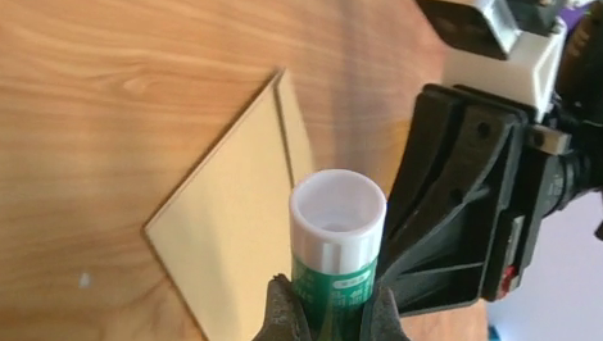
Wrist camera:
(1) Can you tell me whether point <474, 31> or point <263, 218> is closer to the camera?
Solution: Point <263, 218>.
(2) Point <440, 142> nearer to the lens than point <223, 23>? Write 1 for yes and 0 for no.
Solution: 0
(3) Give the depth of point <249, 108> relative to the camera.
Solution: ~8.0 inches.
